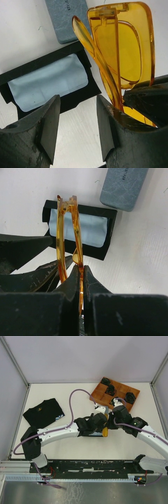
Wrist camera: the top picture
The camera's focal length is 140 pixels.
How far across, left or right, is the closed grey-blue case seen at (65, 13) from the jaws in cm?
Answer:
It's 2 cm to the left.
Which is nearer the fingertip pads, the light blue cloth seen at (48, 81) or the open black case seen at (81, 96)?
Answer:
The open black case.
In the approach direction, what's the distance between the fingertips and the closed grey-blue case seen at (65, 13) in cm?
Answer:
I'd say 16 cm.
